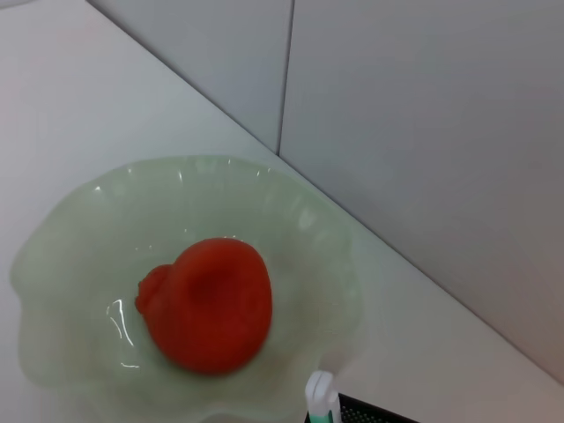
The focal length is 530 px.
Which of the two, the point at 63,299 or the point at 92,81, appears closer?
the point at 63,299

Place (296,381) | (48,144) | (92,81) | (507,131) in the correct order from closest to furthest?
(507,131)
(296,381)
(48,144)
(92,81)

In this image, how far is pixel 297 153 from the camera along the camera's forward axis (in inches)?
18.63

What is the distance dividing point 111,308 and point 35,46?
38.2cm

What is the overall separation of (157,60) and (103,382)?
1.268 ft

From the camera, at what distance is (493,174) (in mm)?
321

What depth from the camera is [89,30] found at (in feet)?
2.074

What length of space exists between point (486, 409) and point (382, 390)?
0.068 m

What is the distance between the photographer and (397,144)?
372 millimetres

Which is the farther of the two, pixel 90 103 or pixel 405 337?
pixel 90 103

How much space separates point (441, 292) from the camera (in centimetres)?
40.8

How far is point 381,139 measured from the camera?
0.383 meters

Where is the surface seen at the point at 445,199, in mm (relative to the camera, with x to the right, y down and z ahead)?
(106, -9, 359)

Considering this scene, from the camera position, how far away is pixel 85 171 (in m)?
0.468

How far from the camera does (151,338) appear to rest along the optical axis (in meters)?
0.350

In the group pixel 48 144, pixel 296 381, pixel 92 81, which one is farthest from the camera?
pixel 92 81

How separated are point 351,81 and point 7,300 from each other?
0.284 meters

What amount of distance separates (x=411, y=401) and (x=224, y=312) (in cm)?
13.5

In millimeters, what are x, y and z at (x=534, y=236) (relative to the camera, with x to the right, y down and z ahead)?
(145, 14, 318)

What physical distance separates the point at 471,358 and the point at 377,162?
153 millimetres

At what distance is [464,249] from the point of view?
0.366 metres

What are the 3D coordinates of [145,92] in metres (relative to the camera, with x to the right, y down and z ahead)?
(-0.148, -0.125, 0.558)

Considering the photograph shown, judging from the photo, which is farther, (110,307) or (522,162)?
(110,307)
